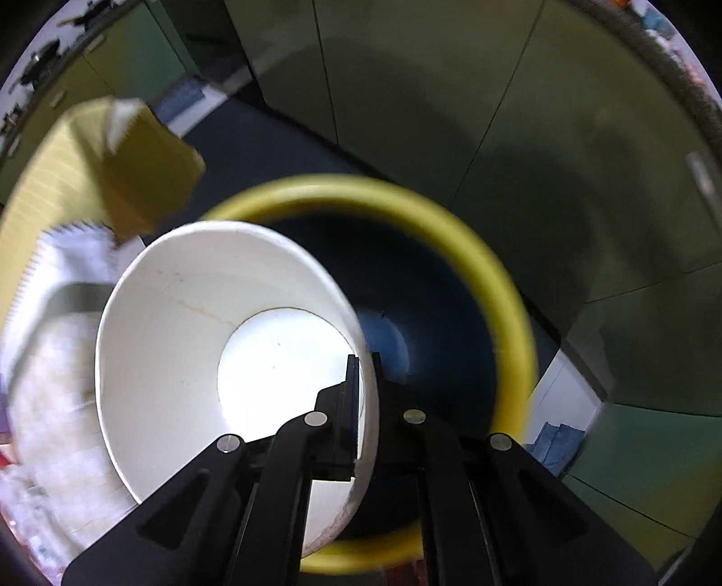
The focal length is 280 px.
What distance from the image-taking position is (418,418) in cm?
7.3

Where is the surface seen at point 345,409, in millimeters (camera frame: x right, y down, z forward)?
(-4, 34, 79)

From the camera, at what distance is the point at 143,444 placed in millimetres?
98

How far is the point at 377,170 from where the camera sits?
77.3 cm

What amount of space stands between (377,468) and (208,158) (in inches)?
48.07

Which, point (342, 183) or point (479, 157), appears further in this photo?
point (479, 157)

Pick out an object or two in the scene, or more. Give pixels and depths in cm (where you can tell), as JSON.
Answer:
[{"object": "white paper cup", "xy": [180, 342], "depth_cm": 13.5}, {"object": "yellow-rimmed dark bin", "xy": [510, 293]}]

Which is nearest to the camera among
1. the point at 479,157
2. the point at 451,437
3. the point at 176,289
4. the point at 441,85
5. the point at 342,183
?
the point at 451,437

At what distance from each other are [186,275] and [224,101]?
1.39m

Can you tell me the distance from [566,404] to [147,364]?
1101mm

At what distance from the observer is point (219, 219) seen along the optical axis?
0.459ft

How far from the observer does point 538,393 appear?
742 millimetres

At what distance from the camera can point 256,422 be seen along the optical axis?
0.15 metres

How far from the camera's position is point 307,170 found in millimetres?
876

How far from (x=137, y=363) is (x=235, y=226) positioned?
95 millimetres

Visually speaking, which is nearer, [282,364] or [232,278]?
[232,278]

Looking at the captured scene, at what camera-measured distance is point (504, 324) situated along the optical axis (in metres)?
0.13

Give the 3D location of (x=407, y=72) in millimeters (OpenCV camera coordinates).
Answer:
(87, -394, 365)
